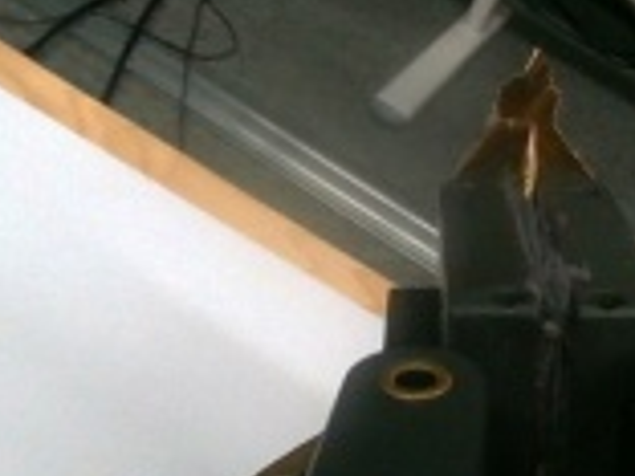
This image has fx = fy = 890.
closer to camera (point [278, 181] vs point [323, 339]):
point [323, 339]
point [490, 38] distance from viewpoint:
5.8 feet
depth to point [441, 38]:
5.5 feet
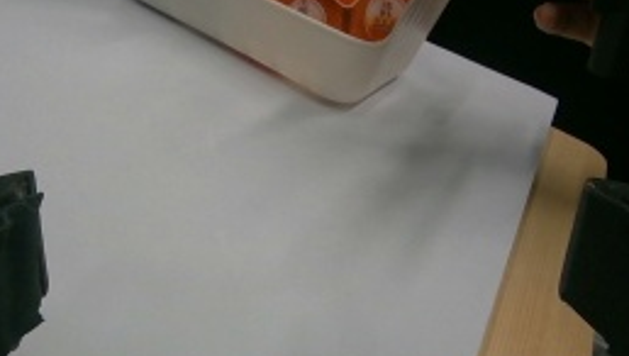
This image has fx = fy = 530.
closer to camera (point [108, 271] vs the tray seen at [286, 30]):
point [108, 271]
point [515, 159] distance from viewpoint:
1.3 feet
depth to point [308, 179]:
1.0 feet
